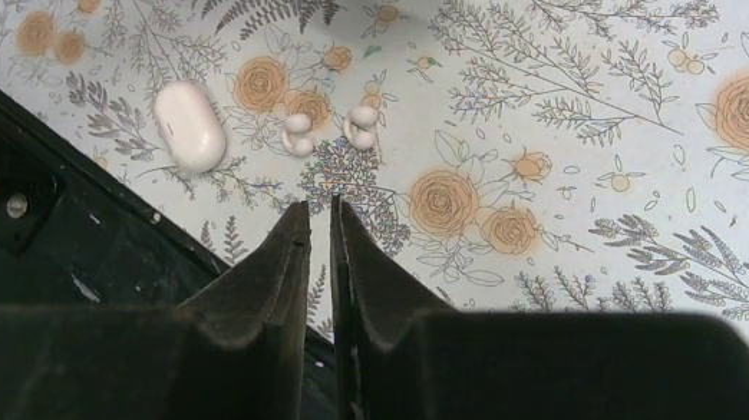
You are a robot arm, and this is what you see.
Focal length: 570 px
Along where the gripper points, the separation between its tips and the floral cloth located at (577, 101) is 15 cm.
Aligning the TCP with the floral cloth requires a shift to the right.
